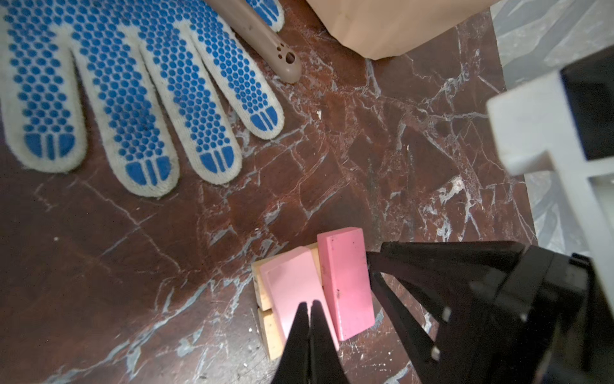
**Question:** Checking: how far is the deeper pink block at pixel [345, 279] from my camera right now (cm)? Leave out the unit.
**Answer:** 13.4

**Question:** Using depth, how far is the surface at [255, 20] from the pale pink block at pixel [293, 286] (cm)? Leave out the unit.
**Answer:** 15.8

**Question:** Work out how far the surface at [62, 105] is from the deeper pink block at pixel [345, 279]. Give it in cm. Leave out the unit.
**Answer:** 17.0

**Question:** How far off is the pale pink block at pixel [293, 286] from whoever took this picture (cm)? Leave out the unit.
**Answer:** 12.0

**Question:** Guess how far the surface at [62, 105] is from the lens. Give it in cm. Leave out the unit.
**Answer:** 10.2

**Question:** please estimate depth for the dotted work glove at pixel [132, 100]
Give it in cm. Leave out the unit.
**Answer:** 11.3

